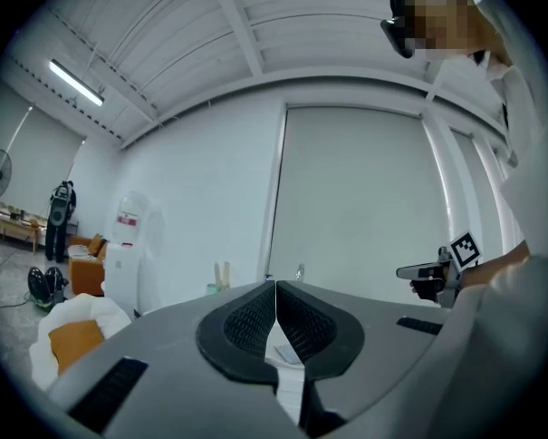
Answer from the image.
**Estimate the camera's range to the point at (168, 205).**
Its depth is about 110.8 cm.

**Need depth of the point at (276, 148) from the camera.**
About 99.5 cm from the camera.

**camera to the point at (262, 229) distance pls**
83.8 cm or so.

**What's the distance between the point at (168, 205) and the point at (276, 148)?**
Roughly 112.4 cm in a straight line.

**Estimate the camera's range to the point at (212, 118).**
Roughly 125.3 cm from the viewpoint.

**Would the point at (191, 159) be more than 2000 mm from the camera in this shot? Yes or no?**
no

